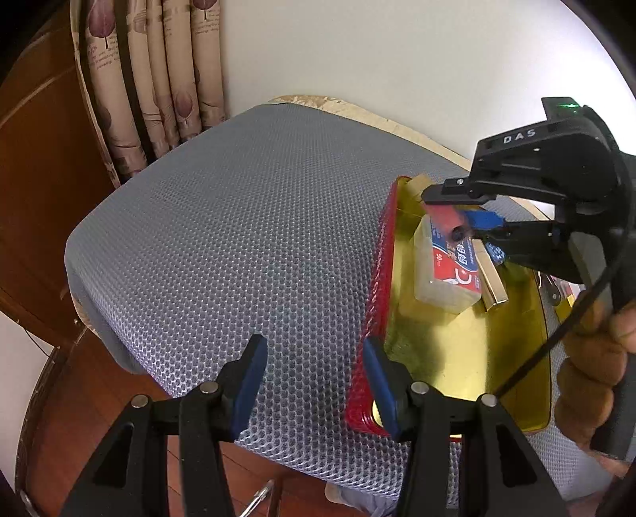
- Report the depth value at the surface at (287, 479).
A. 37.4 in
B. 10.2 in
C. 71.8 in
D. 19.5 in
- D
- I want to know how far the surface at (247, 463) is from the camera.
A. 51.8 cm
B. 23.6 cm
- A
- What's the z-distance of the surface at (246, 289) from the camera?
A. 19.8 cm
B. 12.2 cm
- A
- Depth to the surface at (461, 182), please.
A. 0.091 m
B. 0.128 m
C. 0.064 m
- B
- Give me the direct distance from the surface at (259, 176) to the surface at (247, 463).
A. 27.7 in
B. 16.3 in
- A
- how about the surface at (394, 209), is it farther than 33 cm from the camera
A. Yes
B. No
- B
